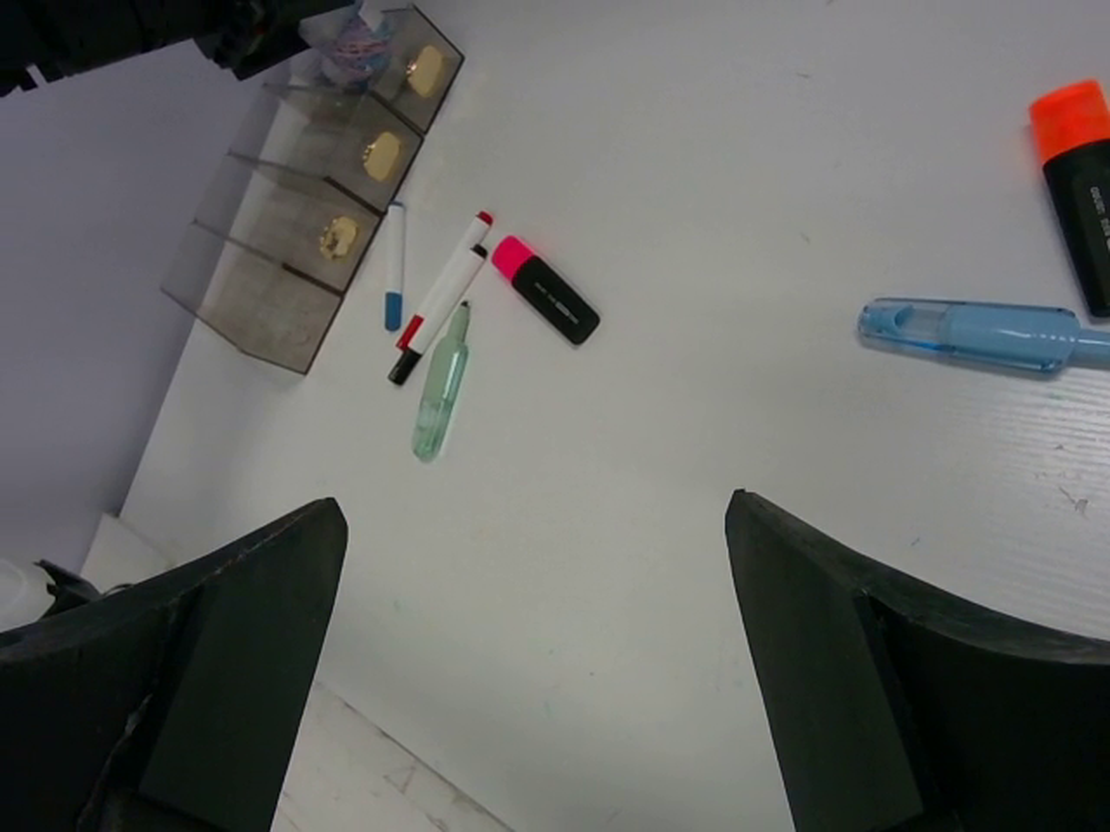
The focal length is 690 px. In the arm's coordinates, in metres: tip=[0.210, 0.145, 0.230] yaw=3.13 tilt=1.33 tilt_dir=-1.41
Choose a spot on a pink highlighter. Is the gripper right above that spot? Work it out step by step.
Pink highlighter: at (533, 278)
Going straight down, the gripper lands at: (822, 611)
Error right in the image ≈ -0.144 m
Error up in the image ≈ 0.222 m
Image right, in the arm's axes = (cos(yaw), sin(yaw)) = (cos(3.13), sin(3.13)) = (-1.000, 0.012)
Image up, in the arm's axes = (-sin(yaw), cos(yaw)) = (-0.012, -1.000)
Move = error right × image right + error up × image up = -0.144 × (-1.000, 0.012) + 0.222 × (-0.012, -1.000) = (0.141, -0.224) m
Goal = tip + move = (0.210, 0.145) + (0.141, -0.224) = (0.351, -0.079) m
Length of the move = √(0.141² + (-0.224)²) = 0.265 m
Lined up (within 0.02 m)? 0.265 ≥ 0.02, so no
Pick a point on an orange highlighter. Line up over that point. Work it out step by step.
Orange highlighter: at (1069, 117)
Going straight down, the gripper lands at: (822, 611)
Error right in the image ≈ 0.141 m
Error up in the image ≈ 0.189 m
Image right, in the arm's axes = (cos(yaw), sin(yaw)) = (cos(3.13), sin(3.13)) = (-1.000, 0.012)
Image up, in the arm's axes = (-sin(yaw), cos(yaw)) = (-0.012, -1.000)
Move = error right × image right + error up × image up = 0.141 × (-1.000, 0.012) + 0.189 × (-0.012, -1.000) = (-0.143, -0.187) m
Goal = tip + move = (0.210, 0.145) + (-0.143, -0.187) = (0.067, -0.042) m
Length of the move = √((-0.143)² + (-0.187)²) = 0.235 m
Lined up already (within 0.02 m)? 0.235 ≥ 0.02, so no
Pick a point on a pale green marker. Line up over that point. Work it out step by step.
Pale green marker: at (448, 356)
Going straight down, the gripper lands at: (822, 611)
Error right in the image ≈ -0.223 m
Error up in the image ≈ 0.192 m
Image right, in the arm's axes = (cos(yaw), sin(yaw)) = (cos(3.13), sin(3.13)) = (-1.000, 0.012)
Image up, in the arm's axes = (-sin(yaw), cos(yaw)) = (-0.012, -1.000)
Move = error right × image right + error up × image up = -0.223 × (-1.000, 0.012) + 0.192 × (-0.012, -1.000) = (0.221, -0.195) m
Goal = tip + move = (0.210, 0.145) + (0.221, -0.195) = (0.431, -0.050) m
Length of the move = √(0.221² + (-0.195)²) = 0.295 m
Lined up already (within 0.02 m)? 0.295 ≥ 0.02, so no
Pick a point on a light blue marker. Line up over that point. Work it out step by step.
Light blue marker: at (1038, 338)
Going straight down, the gripper lands at: (822, 611)
Error right in the image ≈ 0.107 m
Error up in the image ≈ 0.095 m
Image right, in the arm's axes = (cos(yaw), sin(yaw)) = (cos(3.13), sin(3.13)) = (-1.000, 0.012)
Image up, in the arm's axes = (-sin(yaw), cos(yaw)) = (-0.012, -1.000)
Move = error right × image right + error up × image up = 0.107 × (-1.000, 0.012) + 0.095 × (-0.012, -1.000) = (-0.108, -0.094) m
Goal = tip + move = (0.210, 0.145) + (-0.108, -0.094) = (0.102, 0.051) m
Length of the move = √((-0.108)² + (-0.094)²) = 0.143 m
Lined up already (within 0.02 m)? 0.143 ≥ 0.02, so no
